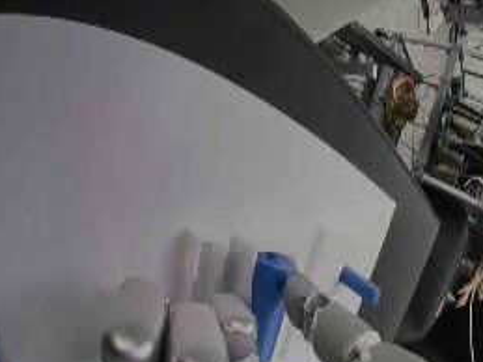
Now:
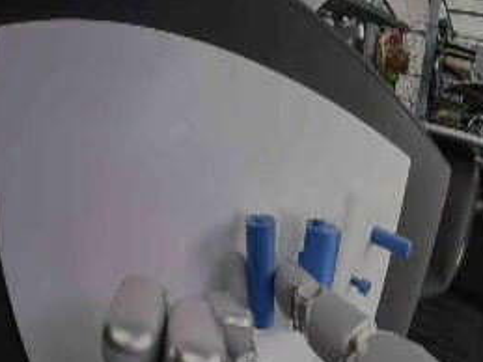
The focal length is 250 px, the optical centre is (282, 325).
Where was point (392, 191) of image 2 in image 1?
[372, 235]
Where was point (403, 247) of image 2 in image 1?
[372, 293]
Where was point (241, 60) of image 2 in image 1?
[217, 73]
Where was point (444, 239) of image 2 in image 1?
[426, 290]
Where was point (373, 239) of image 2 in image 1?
[343, 280]
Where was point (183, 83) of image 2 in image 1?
[149, 88]
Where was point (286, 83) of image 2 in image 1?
[265, 105]
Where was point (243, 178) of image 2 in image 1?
[202, 197]
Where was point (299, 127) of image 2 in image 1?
[273, 154]
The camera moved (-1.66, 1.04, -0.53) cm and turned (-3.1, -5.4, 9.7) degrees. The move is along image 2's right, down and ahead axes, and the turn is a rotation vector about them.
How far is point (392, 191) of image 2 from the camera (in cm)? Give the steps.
In image 1: (372, 235)
Lens distortion: too large to triangulate
Depth ≈ 25.9 cm
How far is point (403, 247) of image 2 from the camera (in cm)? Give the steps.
In image 1: (372, 293)
Lens distortion: too large to triangulate
Depth ≈ 22.2 cm
